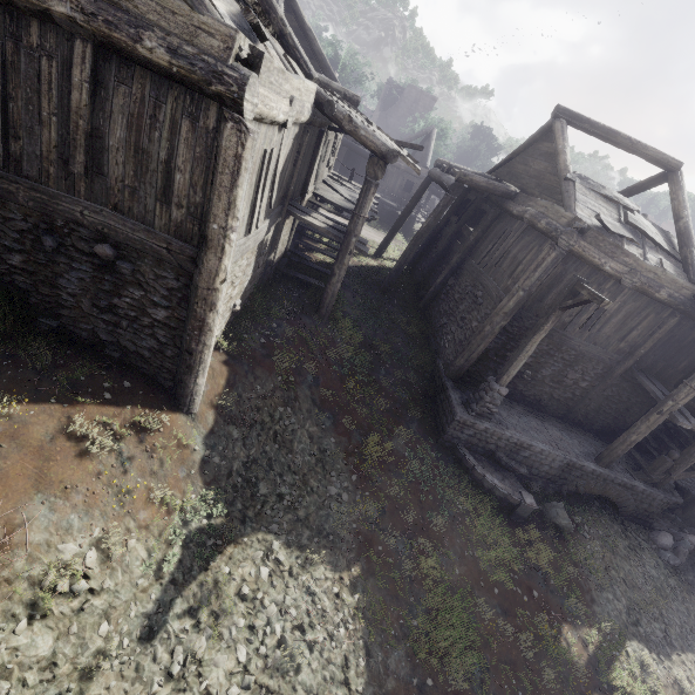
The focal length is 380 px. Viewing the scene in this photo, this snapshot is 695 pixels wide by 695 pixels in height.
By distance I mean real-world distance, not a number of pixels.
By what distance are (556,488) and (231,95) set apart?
13671mm

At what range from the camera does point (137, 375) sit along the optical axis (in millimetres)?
6832

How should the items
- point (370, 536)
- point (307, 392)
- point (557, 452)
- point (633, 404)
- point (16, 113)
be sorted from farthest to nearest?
point (633, 404), point (557, 452), point (307, 392), point (370, 536), point (16, 113)

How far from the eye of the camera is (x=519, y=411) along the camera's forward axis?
43.9ft

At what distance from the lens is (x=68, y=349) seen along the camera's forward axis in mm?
6546

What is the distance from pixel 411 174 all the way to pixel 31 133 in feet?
95.0

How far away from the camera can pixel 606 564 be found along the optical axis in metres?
11.1

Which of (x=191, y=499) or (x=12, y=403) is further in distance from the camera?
(x=191, y=499)

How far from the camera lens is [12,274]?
6300 millimetres

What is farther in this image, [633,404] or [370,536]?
[633,404]

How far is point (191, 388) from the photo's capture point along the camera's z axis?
698 centimetres

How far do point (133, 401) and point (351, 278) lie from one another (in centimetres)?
1149

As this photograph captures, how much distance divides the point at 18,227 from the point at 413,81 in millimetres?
60608

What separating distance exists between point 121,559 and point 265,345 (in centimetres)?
536

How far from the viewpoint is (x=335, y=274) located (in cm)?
1123

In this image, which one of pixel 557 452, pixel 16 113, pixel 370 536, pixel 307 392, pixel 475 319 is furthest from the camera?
pixel 475 319

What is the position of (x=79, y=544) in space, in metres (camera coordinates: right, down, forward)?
(-3.67, 2.70, 5.03)

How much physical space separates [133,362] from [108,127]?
149 inches

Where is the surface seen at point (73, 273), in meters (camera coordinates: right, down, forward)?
(-4.61, -1.23, 6.26)

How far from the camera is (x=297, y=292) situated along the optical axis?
12779 millimetres

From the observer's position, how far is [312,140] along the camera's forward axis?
10969 mm

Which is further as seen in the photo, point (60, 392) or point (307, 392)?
point (307, 392)

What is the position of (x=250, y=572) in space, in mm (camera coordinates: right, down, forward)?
(-1811, 4188, 6880)
